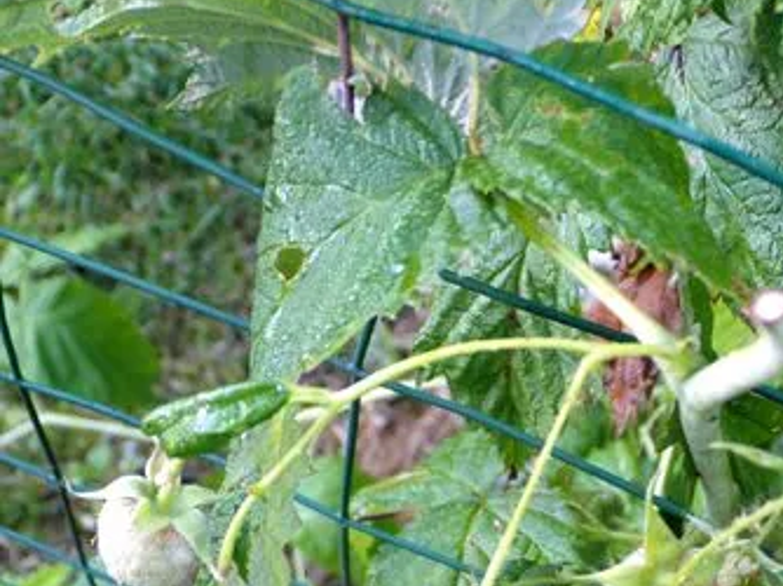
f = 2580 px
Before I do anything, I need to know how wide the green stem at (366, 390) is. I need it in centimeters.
0.2 cm.
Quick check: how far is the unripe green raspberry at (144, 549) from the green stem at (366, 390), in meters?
0.039 m.
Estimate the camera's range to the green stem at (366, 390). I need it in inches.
13.1 in.
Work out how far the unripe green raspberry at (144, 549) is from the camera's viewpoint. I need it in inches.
13.7 in.
